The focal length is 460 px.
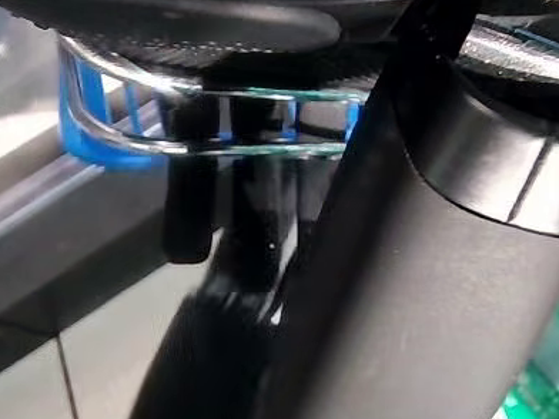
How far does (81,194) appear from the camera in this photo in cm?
69.6

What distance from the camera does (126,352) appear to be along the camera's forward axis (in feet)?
2.771

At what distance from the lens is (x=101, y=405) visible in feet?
2.660

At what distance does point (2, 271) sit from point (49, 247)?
7.9 centimetres

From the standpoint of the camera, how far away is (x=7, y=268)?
0.741m

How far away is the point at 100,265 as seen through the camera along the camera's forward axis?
32.64 inches

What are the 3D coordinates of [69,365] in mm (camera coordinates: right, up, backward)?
(-385, -287, -870)

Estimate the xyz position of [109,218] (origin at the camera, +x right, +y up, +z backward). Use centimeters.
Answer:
(-27.5, -1.5, -75.6)

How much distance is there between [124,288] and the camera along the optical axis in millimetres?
906

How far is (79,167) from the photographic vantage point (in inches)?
27.33

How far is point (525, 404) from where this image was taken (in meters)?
0.460

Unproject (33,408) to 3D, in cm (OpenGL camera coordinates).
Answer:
(-43.8, -35.5, -84.8)

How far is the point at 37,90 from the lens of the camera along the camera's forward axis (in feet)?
2.214

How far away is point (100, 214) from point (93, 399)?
1.098ft
